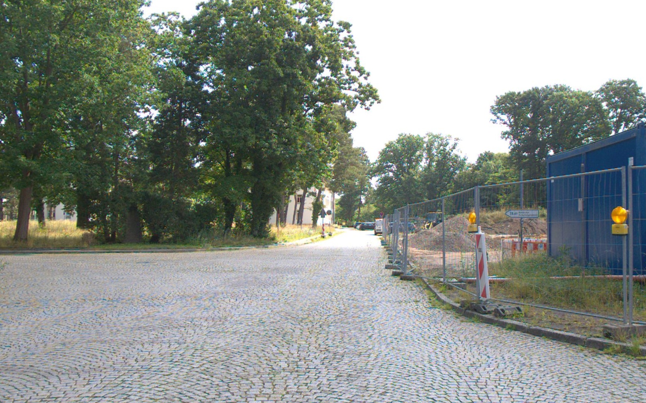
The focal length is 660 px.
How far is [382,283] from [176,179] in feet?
94.7

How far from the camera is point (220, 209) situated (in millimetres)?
45077

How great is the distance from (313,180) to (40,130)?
60.8 ft

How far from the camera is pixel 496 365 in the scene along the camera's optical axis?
7.21 metres

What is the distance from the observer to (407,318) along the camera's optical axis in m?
10.8

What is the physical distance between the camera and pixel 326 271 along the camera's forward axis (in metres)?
21.5

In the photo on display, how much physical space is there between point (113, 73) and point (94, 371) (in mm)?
32073

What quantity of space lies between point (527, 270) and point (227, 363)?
9.32 m

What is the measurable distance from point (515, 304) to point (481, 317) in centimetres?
197

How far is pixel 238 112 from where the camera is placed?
136 ft

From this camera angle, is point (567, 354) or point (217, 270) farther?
point (217, 270)

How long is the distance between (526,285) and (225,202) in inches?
1465

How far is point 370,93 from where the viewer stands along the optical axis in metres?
47.6

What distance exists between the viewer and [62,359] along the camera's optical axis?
7551 mm

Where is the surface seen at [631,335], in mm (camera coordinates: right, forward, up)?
(3701, 7856, -1531)

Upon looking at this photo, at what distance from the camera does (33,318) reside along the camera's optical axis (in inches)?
434

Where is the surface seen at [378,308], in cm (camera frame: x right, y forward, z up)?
(103, 1223, -189)

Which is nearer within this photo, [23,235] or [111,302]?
[111,302]

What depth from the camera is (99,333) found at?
30.9 feet

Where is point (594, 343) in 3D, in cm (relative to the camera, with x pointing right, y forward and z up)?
(331, 799, -165)

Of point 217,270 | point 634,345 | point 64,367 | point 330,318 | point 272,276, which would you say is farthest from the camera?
point 217,270

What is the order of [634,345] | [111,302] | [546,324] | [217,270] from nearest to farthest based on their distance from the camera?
[634,345]
[546,324]
[111,302]
[217,270]

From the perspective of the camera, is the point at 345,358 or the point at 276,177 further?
the point at 276,177
